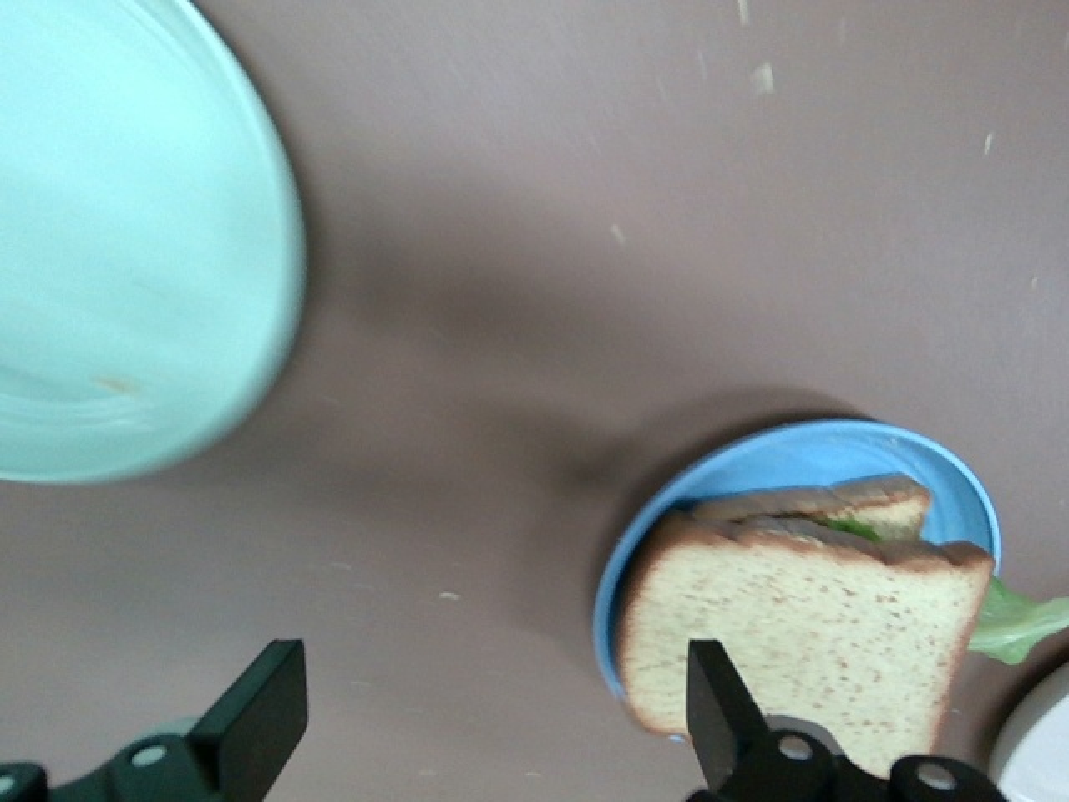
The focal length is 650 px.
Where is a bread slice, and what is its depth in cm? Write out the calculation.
Position in the image: (844, 630)
Opposite edges: (622, 601), (957, 666)
Span in the image = √((957 − 622)² + (666 − 601)²) = 341 px
True span ≈ 15.3 cm
Distance = focal length × true span / span in the image = 650 × 15.3 / 341 = 29.2 cm
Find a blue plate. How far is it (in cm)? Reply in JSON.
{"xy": [822, 451], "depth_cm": 28.2}
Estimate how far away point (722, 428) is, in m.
0.280
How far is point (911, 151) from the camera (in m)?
0.237
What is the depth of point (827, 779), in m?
0.097
